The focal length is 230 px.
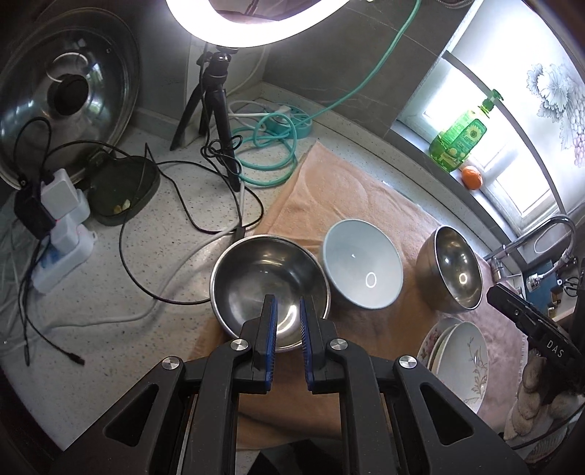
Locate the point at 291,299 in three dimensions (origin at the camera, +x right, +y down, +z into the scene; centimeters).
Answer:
(0.4, 5.7, 22.1)

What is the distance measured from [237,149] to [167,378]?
1.322 feet

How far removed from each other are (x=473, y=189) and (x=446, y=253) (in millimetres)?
366

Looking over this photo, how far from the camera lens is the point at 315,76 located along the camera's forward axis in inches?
17.23

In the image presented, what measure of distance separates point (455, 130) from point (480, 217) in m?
0.29

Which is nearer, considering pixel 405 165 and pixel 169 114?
pixel 169 114

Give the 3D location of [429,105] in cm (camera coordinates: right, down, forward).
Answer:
(40.1, -39.2, 45.9)

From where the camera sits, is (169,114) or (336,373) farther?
(169,114)

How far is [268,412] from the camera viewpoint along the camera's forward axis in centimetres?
18.8

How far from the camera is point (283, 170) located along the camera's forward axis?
39.6 centimetres

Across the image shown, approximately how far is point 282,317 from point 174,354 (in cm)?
13.6

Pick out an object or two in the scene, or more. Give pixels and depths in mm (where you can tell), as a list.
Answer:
- teal hose (295, 142): 393 mm
- pot lid (66, 95)
- pale blue bowl (362, 265): 273 mm
- steel bowl (269, 285): 220 mm
- tripod (216, 110): 247 mm
- peach towel (329, 190): 352 mm

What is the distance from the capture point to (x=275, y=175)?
0.38 m

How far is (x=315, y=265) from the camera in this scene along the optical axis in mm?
218

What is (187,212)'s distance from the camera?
0.29 m

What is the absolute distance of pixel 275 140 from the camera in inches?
16.61

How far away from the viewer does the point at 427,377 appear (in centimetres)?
5.4

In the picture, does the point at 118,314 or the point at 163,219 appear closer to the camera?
the point at 118,314
